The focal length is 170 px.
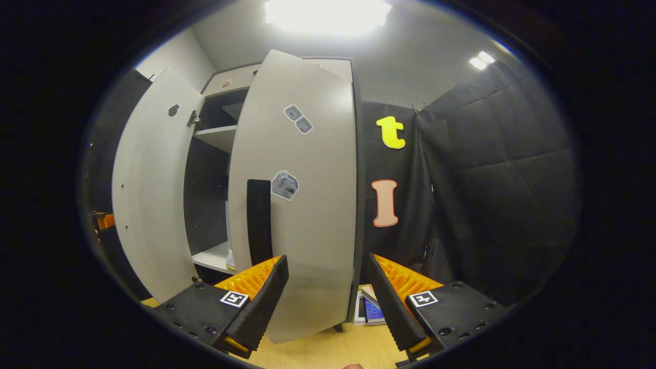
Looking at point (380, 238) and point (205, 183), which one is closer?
point (205, 183)

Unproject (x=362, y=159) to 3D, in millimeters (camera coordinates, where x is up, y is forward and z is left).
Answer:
(74, 359, -76)

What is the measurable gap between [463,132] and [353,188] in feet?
2.412

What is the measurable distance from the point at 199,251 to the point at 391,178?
1.048 meters

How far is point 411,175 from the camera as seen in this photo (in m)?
0.950

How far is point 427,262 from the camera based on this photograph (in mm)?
807

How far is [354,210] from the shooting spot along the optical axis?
0.332 metres

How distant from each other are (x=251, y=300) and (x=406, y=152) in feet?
3.653

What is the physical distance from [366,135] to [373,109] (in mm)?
252

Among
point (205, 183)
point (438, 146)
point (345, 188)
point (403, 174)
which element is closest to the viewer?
point (345, 188)

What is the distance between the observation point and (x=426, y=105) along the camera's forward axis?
0.924m

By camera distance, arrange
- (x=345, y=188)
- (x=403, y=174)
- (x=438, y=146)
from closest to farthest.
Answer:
(x=345, y=188) < (x=438, y=146) < (x=403, y=174)

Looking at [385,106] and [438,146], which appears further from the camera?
[385,106]

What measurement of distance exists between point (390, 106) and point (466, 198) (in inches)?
34.23

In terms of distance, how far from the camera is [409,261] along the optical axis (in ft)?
2.859

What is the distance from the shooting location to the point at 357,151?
0.356m

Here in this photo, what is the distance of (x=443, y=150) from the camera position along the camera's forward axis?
74.8 cm

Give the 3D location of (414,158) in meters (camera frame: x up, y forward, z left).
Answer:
(0.219, 0.954, -0.558)

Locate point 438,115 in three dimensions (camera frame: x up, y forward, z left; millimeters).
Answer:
(508, 750, -676)

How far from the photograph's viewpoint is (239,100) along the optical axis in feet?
1.438

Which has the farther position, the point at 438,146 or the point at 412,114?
the point at 412,114

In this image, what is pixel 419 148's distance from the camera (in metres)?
0.948
